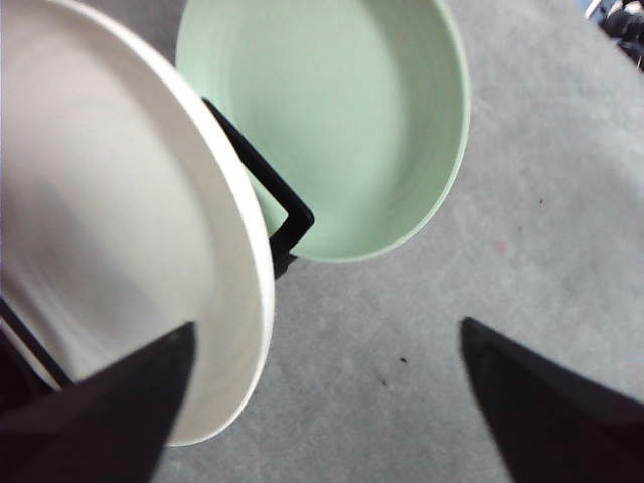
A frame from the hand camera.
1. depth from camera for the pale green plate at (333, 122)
28.8 centimetres
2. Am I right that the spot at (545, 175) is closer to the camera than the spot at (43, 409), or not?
no
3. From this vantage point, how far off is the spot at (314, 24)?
27.4 centimetres
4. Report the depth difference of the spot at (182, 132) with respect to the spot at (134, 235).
-4.6 centimetres
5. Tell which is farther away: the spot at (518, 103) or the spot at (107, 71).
the spot at (518, 103)
